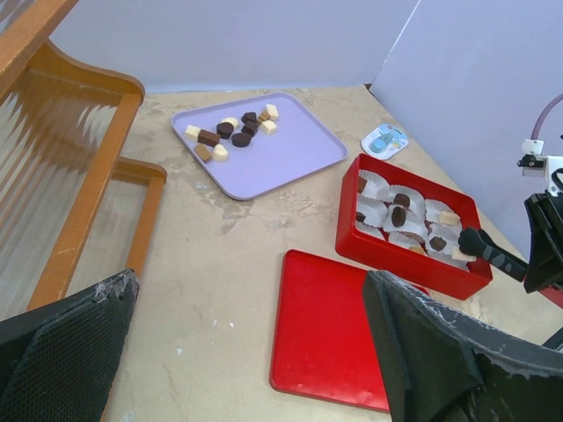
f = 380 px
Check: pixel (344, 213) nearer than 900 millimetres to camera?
Yes
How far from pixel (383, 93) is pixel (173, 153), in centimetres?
About 65.2 centimetres
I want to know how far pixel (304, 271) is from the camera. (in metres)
About 0.556 metres
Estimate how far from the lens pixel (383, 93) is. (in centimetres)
About 103.4 centimetres
